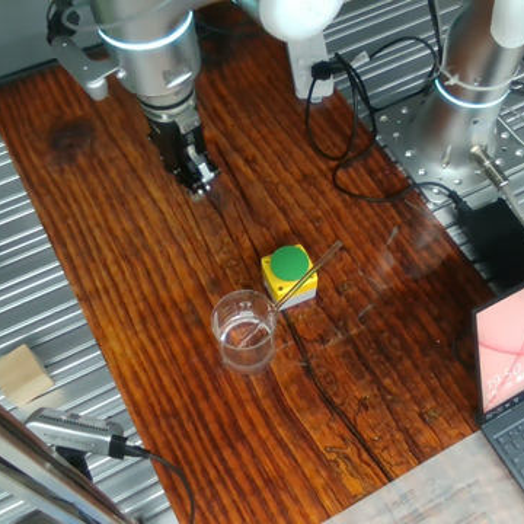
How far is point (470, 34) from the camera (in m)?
0.974
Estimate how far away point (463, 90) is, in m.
1.059
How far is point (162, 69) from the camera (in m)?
0.713
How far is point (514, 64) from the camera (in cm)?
101.6
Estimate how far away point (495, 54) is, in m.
0.980
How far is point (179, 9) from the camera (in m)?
0.676
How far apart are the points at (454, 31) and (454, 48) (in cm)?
2.5
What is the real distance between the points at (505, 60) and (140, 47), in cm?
56.2
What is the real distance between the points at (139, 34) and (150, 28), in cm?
1.4
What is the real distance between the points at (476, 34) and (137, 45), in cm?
51.3
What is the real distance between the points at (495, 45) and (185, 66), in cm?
47.8
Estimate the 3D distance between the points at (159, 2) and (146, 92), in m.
0.118
